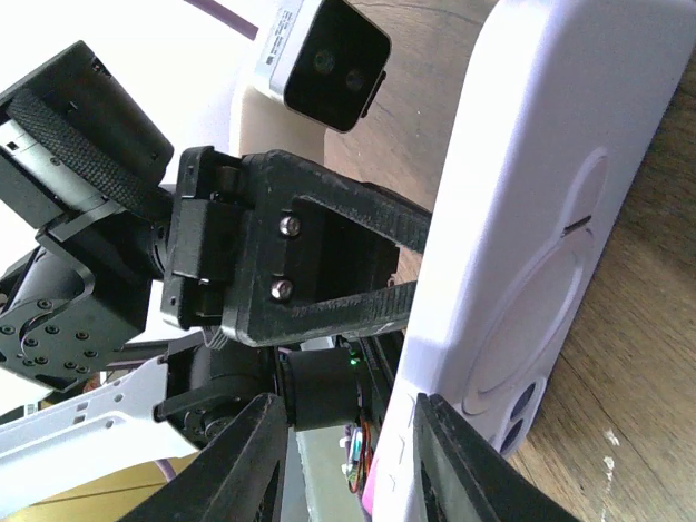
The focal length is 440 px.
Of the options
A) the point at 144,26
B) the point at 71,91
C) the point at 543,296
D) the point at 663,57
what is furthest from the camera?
the point at 144,26

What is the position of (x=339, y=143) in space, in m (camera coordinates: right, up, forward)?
(-0.009, 0.117, 0.433)

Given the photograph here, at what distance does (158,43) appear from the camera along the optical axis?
1.491ft

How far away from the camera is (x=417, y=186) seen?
256mm

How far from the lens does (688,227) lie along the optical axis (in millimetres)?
105

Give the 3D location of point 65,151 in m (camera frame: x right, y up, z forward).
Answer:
(-0.108, 0.042, 0.163)

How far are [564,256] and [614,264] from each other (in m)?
0.025

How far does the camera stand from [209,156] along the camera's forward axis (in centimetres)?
14.6

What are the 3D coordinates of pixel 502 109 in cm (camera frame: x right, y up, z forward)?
(2.8, 2.8, 7.9)

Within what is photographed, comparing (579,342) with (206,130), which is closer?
(579,342)

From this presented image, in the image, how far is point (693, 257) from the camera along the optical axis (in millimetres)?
104

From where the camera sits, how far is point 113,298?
214 millimetres

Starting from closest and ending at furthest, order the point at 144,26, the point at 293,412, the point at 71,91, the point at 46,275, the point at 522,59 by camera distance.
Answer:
the point at 522,59 → the point at 71,91 → the point at 46,275 → the point at 293,412 → the point at 144,26

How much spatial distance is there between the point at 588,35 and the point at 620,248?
2.68 inches

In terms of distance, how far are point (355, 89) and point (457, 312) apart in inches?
4.56

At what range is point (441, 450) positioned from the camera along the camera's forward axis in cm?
7.2

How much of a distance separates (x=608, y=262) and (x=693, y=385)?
0.125 ft

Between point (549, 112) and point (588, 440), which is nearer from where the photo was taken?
point (549, 112)

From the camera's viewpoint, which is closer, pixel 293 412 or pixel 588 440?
pixel 588 440

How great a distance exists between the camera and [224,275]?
0.477 ft

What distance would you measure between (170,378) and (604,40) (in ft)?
1.018

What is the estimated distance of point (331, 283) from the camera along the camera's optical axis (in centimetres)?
15.9

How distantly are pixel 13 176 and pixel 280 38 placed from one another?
12.0cm
